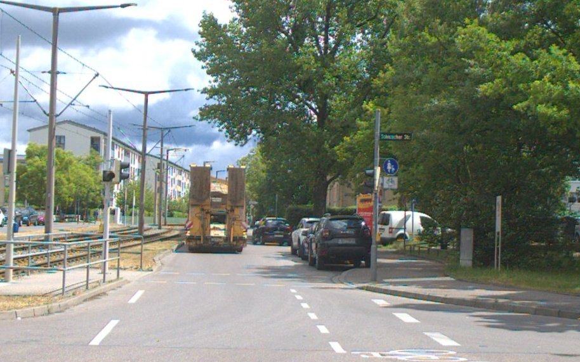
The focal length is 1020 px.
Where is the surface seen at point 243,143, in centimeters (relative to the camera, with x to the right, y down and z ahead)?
(-301, -231, 6640)

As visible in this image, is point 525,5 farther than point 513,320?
Yes

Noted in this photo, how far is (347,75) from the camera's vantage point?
206 feet

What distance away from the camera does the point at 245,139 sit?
214ft

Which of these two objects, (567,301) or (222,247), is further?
(222,247)

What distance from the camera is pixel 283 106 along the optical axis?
7172 cm

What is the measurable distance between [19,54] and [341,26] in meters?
41.7

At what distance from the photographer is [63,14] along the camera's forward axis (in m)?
42.8

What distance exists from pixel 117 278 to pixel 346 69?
39.4 m

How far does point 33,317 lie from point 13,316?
0.50 m

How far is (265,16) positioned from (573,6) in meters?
38.6

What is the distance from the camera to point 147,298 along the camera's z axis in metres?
19.3

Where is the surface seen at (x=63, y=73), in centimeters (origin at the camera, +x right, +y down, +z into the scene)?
(-946, -428, 4269)

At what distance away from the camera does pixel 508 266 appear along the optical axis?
29.7 metres

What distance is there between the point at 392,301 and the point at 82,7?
2664 centimetres

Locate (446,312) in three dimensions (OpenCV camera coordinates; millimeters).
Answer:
(2689, 2158, 17628)

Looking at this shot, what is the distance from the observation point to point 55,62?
42.6 m

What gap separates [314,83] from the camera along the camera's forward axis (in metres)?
63.1

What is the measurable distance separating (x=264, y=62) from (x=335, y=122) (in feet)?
19.5

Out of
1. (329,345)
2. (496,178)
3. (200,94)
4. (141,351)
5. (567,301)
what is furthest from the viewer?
(200,94)

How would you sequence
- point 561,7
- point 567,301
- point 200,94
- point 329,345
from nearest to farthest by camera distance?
point 329,345 → point 567,301 → point 561,7 → point 200,94

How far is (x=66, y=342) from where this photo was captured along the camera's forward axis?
1234 cm

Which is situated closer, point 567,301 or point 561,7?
point 567,301
